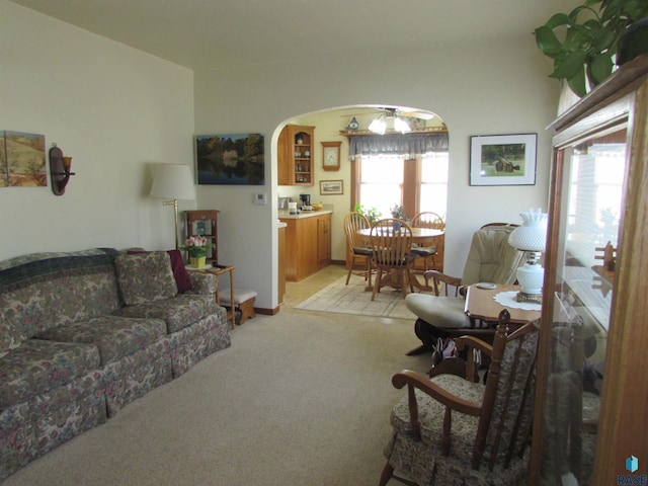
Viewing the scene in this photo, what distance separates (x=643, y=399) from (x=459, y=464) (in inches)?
50.0

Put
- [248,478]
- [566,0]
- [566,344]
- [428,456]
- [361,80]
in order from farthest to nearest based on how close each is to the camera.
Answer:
[361,80]
[566,0]
[248,478]
[428,456]
[566,344]

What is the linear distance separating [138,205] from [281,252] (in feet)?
5.72

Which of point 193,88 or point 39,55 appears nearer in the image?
point 39,55

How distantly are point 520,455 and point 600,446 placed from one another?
115 centimetres

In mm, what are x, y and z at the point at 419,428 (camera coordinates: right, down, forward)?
(378, 734, 1774)

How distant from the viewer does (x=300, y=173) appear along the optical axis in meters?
7.48

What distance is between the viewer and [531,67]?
3816 millimetres

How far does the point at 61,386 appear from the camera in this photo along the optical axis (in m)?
2.41

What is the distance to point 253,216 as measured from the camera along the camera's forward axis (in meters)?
4.82

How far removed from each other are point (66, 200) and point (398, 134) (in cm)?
506

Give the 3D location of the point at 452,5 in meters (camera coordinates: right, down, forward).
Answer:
(0.89, -1.64, 3.11)

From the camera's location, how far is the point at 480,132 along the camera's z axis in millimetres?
3996

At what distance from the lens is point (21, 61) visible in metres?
3.09

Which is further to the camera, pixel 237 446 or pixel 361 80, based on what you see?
pixel 361 80

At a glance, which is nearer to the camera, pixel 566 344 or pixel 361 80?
pixel 566 344

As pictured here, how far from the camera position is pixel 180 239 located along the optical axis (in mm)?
4812

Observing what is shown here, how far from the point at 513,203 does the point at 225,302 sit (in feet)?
9.60

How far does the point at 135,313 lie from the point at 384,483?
7.19 ft

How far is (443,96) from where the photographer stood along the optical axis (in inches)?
160

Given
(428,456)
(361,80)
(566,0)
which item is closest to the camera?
(428,456)

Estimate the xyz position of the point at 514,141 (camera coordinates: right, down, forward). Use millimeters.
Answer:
(1662, -886, 3912)

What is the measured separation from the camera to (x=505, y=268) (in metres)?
3.47
